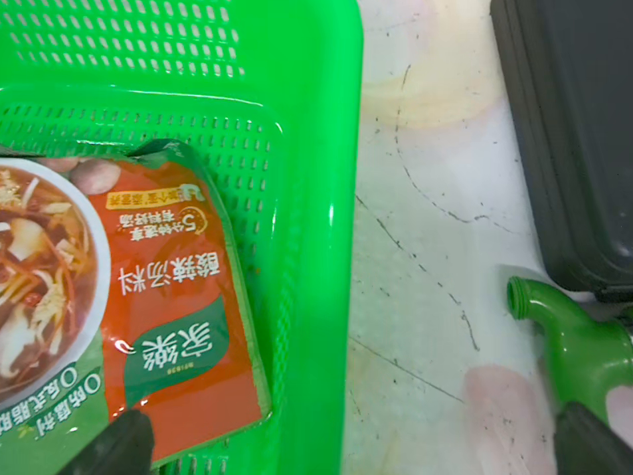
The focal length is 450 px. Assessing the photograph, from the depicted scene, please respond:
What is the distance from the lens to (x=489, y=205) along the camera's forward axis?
0.818ft

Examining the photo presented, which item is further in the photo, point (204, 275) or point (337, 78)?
point (204, 275)

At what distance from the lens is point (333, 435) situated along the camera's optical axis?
0.439 feet

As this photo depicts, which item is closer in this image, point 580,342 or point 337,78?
point 337,78

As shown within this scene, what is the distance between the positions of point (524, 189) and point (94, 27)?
0.829 ft

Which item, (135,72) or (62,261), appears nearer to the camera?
(62,261)

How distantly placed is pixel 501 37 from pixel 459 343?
173 millimetres

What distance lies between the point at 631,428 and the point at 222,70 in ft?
0.89

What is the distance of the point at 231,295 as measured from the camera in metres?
0.22

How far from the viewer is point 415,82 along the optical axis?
273mm

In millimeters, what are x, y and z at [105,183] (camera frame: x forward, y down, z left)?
(211, -25, 96)

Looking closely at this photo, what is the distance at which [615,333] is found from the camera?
0.20m

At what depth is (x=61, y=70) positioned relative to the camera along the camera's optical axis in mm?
260

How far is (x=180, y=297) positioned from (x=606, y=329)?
0.20 metres

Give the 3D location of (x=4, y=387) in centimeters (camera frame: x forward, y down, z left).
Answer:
(18.6, 5.1, 11.7)

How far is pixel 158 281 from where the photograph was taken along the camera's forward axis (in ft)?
0.68

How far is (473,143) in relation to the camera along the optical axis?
0.26m

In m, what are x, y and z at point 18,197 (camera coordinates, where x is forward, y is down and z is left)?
(0.202, -0.018, 0.128)

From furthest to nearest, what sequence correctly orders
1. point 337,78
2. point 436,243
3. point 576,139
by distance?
point 436,243, point 576,139, point 337,78

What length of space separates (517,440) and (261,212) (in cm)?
16.5

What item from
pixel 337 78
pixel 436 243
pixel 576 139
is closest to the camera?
pixel 337 78

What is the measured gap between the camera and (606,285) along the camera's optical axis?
0.20 m

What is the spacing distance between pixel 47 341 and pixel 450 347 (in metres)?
0.18
